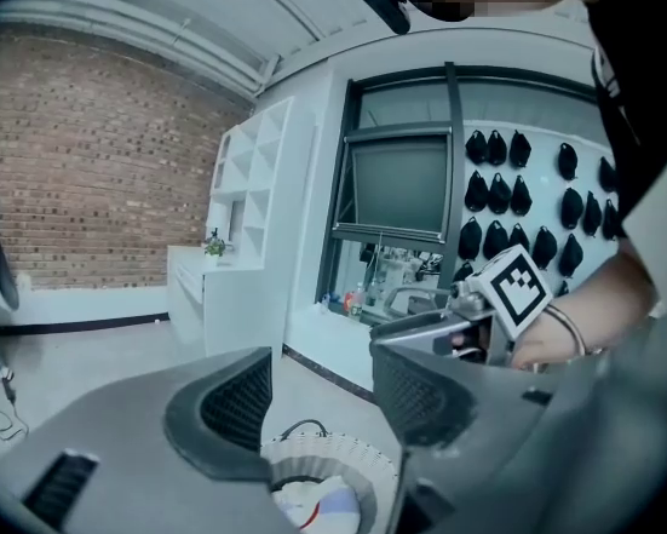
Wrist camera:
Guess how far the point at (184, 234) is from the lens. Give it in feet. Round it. about 5 ft
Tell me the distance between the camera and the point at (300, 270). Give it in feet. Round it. about 4 ft
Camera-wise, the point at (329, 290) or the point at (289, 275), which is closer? the point at (289, 275)
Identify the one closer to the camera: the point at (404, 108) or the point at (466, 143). the point at (466, 143)
